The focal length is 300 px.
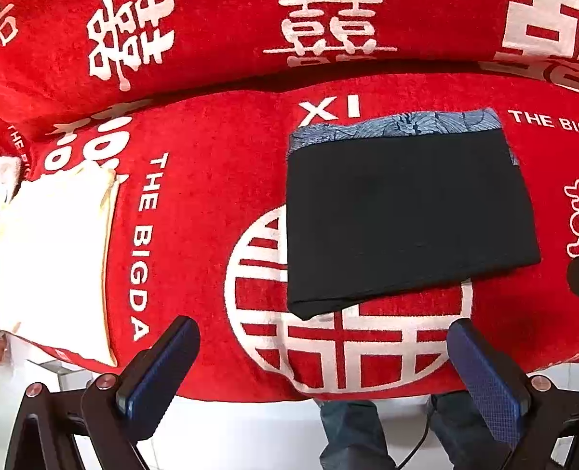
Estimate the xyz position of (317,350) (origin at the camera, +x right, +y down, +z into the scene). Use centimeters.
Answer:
(3.2, 14.2, 34.7)

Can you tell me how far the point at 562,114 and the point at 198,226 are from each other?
0.654 meters

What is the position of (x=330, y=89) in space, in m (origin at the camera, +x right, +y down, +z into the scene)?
(0.063, -0.237, 0.442)

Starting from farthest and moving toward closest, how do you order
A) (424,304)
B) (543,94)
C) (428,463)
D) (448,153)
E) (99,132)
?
(428,463) → (99,132) → (543,94) → (424,304) → (448,153)

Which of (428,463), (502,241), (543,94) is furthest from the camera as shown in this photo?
(428,463)

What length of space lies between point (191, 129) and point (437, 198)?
39.6 centimetres

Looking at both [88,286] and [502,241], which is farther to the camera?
[88,286]

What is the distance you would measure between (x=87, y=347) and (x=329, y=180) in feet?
1.510

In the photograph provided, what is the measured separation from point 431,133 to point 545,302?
270 millimetres

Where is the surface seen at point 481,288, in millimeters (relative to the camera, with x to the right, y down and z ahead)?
(228, 66, 300)

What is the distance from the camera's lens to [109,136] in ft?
1.657

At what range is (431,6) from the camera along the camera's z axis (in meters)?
0.302

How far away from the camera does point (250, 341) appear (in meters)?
0.360

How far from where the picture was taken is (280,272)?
1.259 feet

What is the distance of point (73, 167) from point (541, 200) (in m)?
0.849

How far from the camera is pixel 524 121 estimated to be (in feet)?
1.132

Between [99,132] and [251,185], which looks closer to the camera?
[251,185]

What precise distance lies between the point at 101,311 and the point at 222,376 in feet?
0.707

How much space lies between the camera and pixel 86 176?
46.0 centimetres

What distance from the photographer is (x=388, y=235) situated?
282mm

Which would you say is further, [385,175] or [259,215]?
[259,215]

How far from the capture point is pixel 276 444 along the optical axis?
0.735 m

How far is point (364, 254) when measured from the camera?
28.4cm
